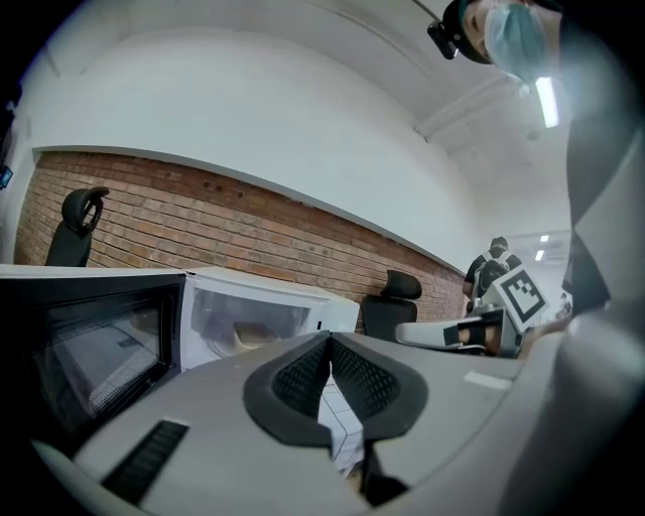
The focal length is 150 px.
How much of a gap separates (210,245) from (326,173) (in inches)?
27.48

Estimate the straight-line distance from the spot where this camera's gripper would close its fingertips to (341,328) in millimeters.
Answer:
287

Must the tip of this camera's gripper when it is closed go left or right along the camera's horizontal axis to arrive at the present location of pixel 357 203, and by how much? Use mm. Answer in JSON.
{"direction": "right", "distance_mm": 181}

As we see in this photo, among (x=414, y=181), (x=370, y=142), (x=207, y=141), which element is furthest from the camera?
(x=414, y=181)

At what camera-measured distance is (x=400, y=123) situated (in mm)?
1126

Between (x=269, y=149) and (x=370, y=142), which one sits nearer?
(x=269, y=149)

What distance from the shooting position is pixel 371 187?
2.905 ft

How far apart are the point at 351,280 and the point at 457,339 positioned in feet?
2.79

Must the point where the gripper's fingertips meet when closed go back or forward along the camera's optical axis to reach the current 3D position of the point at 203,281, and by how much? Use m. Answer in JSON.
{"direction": "forward", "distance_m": 0.162}

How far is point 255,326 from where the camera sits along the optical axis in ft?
1.43

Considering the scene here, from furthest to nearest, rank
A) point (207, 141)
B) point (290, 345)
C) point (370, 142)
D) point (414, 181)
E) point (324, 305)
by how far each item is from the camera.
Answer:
point (414, 181)
point (370, 142)
point (207, 141)
point (324, 305)
point (290, 345)

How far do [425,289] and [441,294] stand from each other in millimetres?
409

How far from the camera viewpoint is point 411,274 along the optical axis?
122.5cm

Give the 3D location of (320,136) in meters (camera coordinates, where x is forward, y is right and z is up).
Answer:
(0.754, -0.019, 0.708)

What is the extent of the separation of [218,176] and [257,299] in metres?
0.74

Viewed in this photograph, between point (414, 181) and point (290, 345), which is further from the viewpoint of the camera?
point (414, 181)

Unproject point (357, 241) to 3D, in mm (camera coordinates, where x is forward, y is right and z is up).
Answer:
(988, 218, 105)

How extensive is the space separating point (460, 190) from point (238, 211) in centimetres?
259.2

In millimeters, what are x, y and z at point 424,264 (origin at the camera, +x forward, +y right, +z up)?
(1317, 973, -72)

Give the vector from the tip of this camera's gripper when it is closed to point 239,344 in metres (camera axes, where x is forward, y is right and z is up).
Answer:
(0.214, -0.222, -0.166)

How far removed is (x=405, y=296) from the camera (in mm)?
939

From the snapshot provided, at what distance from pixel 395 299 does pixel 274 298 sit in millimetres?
909

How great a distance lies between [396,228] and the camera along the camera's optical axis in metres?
0.97

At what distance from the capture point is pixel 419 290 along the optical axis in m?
0.94

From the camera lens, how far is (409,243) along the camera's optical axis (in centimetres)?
105.5

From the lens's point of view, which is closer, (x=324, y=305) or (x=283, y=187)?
(x=324, y=305)

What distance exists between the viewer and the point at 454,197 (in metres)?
1.46
